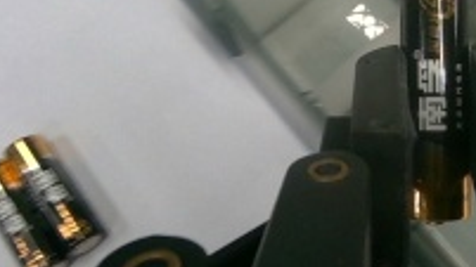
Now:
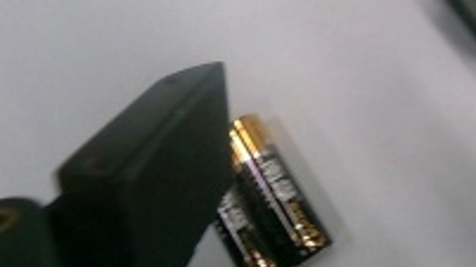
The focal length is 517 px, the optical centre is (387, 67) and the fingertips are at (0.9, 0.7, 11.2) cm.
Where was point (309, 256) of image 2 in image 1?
[75, 246]
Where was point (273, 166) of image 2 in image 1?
[48, 175]
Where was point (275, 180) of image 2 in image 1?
[48, 187]
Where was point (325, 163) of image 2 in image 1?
[104, 166]
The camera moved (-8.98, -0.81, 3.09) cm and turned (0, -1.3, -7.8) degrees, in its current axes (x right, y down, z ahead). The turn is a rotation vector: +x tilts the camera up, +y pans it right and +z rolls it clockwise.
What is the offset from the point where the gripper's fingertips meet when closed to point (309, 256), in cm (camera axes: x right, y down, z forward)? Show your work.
Same point in image 1: (75, 246)
Lens distortion: small
With the camera's turn undone = (75, 246) rotated by (0, 1.3, 7.8) degrees = (70, 201)
Parallax in x = 70 - 309 = -239 px
Pixels from centre = 70 - 387 = -317 px
Depth = (focal length * move right - pixels from centre * move ahead) / parallax = (517 * (-8.98) - (-317) * 3.09) / (-239) = (-4642.66 - (-979.53)) / (-239) = -3663.13 / (-239) = 15.3 cm
Right of the camera = (x - centre x) * depth / focal length = (309 - 387) * 15.3 / 517 = -2.3 cm
Down from the camera = (y - centre y) * depth / focal length = (256 - 67) * 15.3 / 517 = 5.6 cm
Offset = (right, down, depth) - fingertips = (-2.3, 5.6, 15.3) - (0.9, 0.7, 11.2) = (-3.2, 4.9, 4.1) cm
Between the fingers? no
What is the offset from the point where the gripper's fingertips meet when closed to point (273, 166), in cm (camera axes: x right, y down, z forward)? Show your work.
Same point in image 1: (48, 175)
Lens distortion: small
With the camera's turn undone = (48, 175) rotated by (0, 1.3, 7.8) degrees = (53, 128)
Parallax in x = 53 - 273 = -220 px
Pixels from centre = 53 - 387 = -334 px
Depth = (focal length * move right - pixels from centre * move ahead) / parallax = (517 * (-8.98) - (-334) * 3.09) / (-220) = (-4642.66 - (-1032.06)) / (-220) = -3610.6 / (-220) = 16.4 cm
Right of the camera = (x - centre x) * depth / focal length = (273 - 387) * 16.4 / 517 = -3.6 cm
Down from the camera = (y - centre y) * depth / focal length = (166 - 67) * 16.4 / 517 = 3.1 cm
Offset = (right, down, depth) - fingertips = (-3.6, 3.1, 16.4) - (0.9, 0.7, 11.2) = (-4.5, 2.4, 5.2) cm
Between the fingers? no
